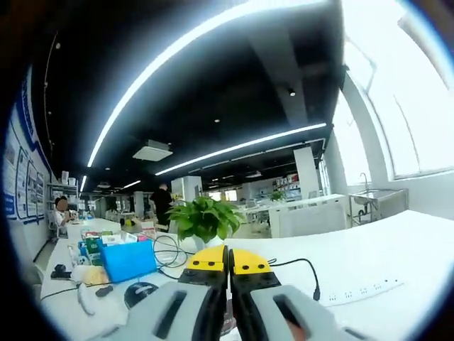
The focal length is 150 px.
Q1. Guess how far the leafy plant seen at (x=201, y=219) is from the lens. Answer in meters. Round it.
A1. I'd estimate 0.63 m.

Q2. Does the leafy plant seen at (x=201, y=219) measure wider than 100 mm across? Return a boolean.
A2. True

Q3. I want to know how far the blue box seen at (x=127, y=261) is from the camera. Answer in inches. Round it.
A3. Approximately 15 in.

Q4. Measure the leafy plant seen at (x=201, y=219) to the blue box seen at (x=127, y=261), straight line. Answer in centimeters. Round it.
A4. Just about 37 cm.

